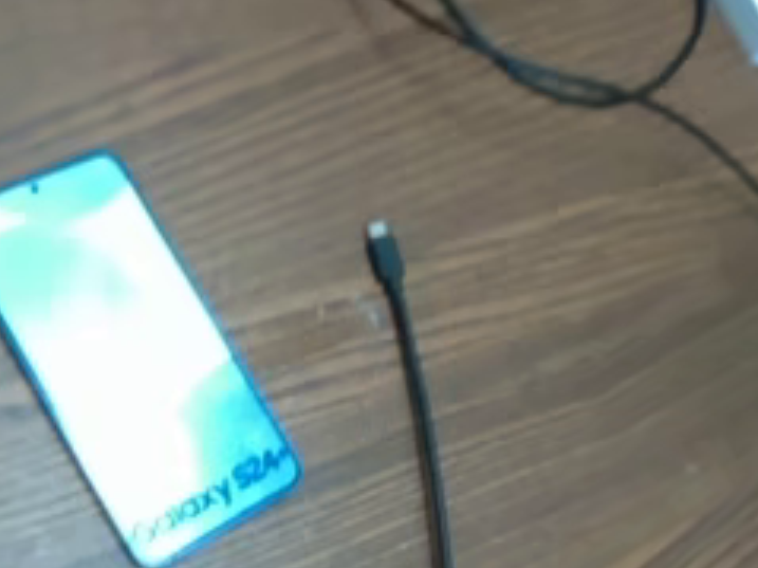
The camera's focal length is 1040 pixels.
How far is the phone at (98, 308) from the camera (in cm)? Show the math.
True span ≈ 15.6 cm
Edge pixels: (25, 183), (227, 528)
Apparent span = √((227 - 25)² + (528 - 183)²) = 400 px
Distance = focal length × true span / apparent span = 1040 × 15.6 / 400 = 40.6 cm
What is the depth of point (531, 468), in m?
0.460
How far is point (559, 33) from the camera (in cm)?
54.5
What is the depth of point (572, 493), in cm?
46.5
